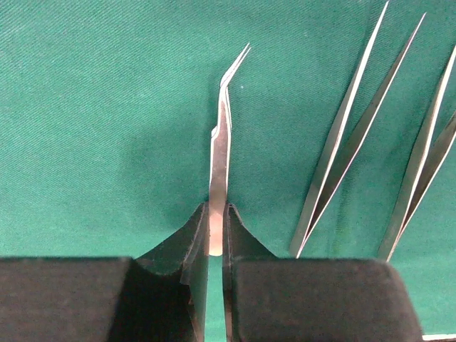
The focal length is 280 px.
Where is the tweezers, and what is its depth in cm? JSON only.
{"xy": [426, 159], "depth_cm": 13.9}
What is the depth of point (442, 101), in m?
0.12
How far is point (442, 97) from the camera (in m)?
0.12
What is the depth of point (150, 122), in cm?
12.3
